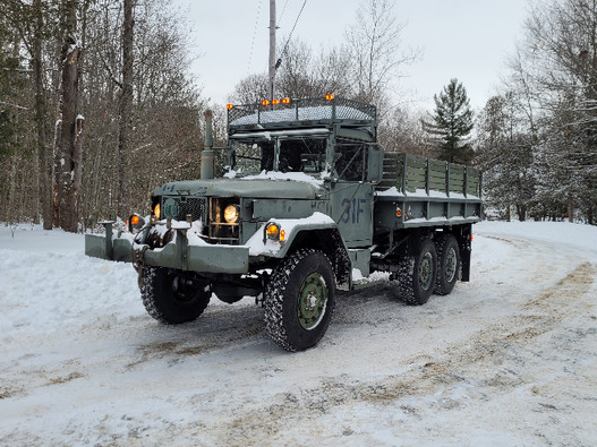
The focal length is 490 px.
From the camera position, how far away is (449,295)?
8438mm

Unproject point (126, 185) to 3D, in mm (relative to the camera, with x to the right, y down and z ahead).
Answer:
(-5205, -1162, 15049)

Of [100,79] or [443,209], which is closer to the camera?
[443,209]

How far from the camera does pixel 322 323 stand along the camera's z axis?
17.8 ft

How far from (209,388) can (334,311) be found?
313cm

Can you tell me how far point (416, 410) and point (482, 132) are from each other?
1719 inches

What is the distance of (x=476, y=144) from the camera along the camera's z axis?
4490 centimetres

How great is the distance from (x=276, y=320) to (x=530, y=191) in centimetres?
3829

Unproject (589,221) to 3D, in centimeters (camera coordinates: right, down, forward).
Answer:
(1912, -15, 3212)

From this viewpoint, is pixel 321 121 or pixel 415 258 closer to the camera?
pixel 321 121

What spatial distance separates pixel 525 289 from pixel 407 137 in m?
33.1

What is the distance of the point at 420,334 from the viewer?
594cm

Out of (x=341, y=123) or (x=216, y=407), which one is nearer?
(x=216, y=407)

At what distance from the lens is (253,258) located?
190 inches

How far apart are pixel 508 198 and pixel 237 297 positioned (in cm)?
3722

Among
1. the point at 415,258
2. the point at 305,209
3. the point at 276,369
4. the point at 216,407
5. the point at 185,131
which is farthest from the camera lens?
the point at 185,131

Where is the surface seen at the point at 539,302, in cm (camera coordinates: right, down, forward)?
(382, 125, 773)

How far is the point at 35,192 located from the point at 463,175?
21.2 meters

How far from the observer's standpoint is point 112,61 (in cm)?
1625

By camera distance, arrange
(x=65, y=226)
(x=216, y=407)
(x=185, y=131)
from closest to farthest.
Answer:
(x=216, y=407)
(x=65, y=226)
(x=185, y=131)

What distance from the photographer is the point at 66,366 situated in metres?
4.64

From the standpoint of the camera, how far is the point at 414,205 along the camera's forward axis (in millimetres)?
7351

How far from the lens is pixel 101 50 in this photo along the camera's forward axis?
16373 millimetres
